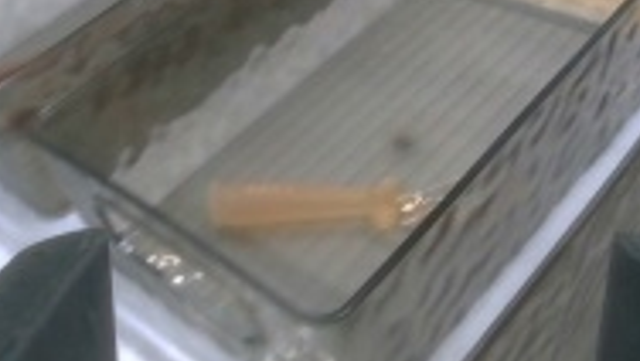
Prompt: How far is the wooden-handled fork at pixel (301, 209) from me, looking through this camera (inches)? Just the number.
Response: 12.4

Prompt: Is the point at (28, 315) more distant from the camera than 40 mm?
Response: yes

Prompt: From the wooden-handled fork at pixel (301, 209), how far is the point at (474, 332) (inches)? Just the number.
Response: 3.5

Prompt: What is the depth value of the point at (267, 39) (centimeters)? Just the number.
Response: 35.9

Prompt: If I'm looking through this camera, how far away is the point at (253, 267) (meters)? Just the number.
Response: 0.309

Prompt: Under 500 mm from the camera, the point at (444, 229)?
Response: yes

